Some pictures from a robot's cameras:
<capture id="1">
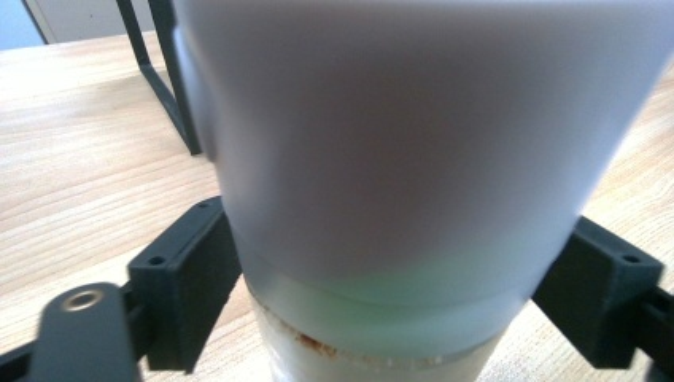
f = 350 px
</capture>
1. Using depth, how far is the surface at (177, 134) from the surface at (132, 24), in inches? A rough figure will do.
8 inches
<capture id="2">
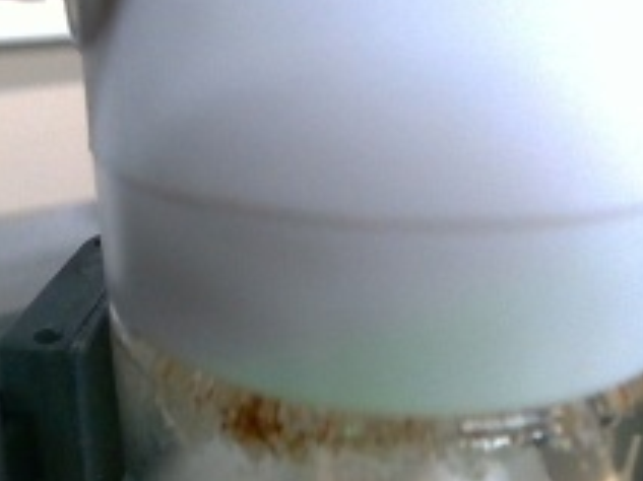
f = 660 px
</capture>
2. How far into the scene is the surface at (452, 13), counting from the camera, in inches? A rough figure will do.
2 inches
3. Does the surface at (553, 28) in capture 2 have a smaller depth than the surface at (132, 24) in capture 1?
yep
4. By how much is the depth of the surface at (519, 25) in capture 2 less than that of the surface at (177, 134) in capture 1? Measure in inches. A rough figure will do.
11 inches
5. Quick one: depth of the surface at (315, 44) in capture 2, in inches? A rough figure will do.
2 inches
